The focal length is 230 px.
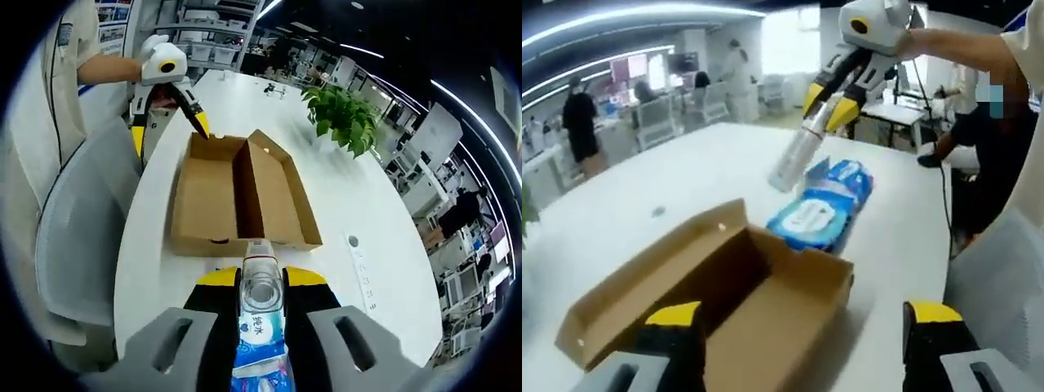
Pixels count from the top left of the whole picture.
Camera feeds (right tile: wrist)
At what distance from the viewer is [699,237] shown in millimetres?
410

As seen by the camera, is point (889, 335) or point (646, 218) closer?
point (889, 335)

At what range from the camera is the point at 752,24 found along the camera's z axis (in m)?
4.816

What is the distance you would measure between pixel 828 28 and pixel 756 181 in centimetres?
509.0

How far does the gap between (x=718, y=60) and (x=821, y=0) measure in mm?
2903

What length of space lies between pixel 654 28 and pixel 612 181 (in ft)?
18.394

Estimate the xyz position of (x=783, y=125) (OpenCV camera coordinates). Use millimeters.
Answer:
(-3, -1216, 3928)

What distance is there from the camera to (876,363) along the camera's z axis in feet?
0.676

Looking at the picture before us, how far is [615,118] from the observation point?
7.452ft

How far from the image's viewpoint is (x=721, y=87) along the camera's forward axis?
3.021 meters

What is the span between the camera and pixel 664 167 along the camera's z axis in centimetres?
75.7

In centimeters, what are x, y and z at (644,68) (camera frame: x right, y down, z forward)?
(-204.0, -180.6, 256.1)

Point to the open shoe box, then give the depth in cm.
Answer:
(741, 304), 29.9 cm

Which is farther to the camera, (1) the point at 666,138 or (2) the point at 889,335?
(1) the point at 666,138

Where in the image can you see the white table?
(706, 165)

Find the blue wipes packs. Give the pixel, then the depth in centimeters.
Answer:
(824, 204), 44.2 centimeters

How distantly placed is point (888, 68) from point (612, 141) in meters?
3.098

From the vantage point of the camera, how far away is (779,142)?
88.4cm

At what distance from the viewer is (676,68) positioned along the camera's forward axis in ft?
9.823
